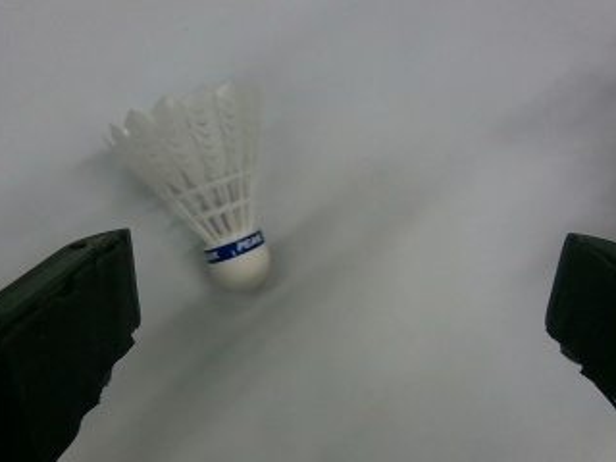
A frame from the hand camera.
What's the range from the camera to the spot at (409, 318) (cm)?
I'd estimate 20.0 cm.

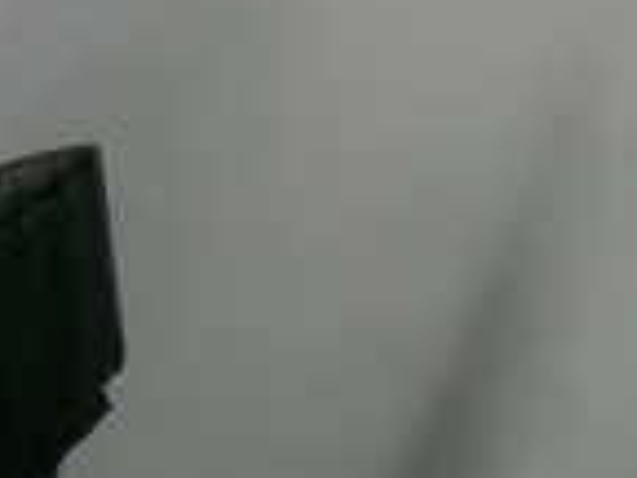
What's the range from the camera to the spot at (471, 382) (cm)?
I'd estimate 19.1 cm.

